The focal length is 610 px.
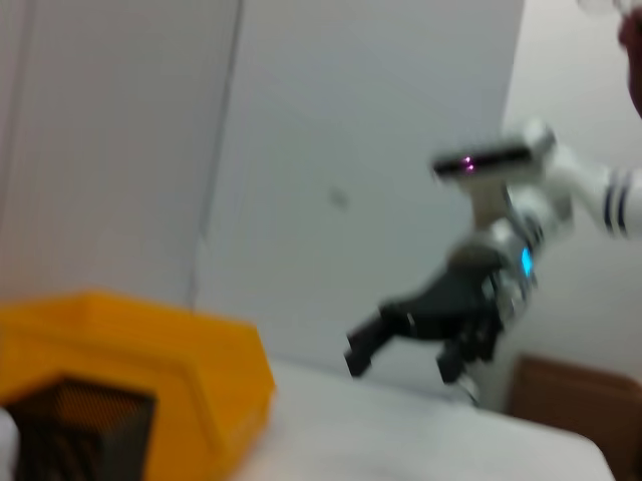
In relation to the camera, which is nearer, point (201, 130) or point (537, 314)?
point (201, 130)

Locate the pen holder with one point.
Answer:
[79, 426]

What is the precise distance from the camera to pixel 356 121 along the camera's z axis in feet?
2.864

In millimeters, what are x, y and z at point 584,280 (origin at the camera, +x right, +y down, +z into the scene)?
(1231, 168, 2811)

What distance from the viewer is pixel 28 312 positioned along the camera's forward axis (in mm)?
537

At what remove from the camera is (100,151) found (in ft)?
2.181

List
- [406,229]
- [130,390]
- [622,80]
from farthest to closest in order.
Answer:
[622,80], [406,229], [130,390]

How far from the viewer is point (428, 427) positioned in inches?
28.75

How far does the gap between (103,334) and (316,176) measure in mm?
393

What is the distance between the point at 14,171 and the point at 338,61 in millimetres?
486

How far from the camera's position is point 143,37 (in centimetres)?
70.5

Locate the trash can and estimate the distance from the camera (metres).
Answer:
(150, 351), 0.472 metres

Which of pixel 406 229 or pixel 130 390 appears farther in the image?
pixel 406 229

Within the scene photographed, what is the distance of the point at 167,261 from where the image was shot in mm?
852

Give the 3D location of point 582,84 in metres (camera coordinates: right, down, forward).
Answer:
(1.166, -0.692, 2.685)

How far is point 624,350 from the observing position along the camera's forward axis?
2785 millimetres

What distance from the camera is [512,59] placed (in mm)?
819

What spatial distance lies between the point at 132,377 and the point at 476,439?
1.396 ft

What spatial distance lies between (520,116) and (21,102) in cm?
254.7
